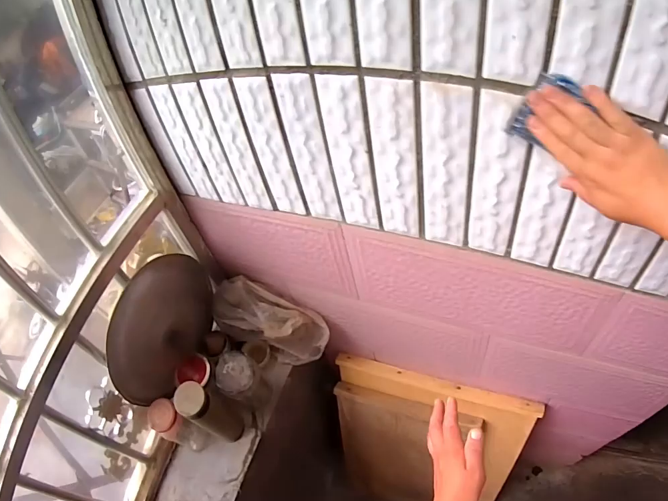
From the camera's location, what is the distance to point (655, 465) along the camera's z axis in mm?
971

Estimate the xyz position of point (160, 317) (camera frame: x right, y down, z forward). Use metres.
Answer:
(-0.331, 0.112, 0.711)

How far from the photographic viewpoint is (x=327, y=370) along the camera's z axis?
3.369ft

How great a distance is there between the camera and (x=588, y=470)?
1051mm

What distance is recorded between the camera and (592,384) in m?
0.64

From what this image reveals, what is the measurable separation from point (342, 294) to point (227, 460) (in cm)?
42.7

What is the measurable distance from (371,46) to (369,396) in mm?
766

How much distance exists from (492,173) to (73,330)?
2.066 feet

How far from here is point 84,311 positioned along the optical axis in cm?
56.1

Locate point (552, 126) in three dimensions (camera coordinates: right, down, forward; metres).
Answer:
(0.184, -0.114, 0.311)

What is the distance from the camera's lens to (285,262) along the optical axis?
2.464 ft

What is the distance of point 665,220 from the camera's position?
0.850 ft

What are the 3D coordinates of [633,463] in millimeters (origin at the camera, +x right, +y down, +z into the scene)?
(1016, 749, 1002)

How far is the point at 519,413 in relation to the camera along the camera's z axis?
75.6cm

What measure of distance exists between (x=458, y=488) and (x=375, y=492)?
88.9 centimetres

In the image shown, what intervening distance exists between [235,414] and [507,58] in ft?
2.42

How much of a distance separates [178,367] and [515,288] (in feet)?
2.10

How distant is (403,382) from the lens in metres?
0.86
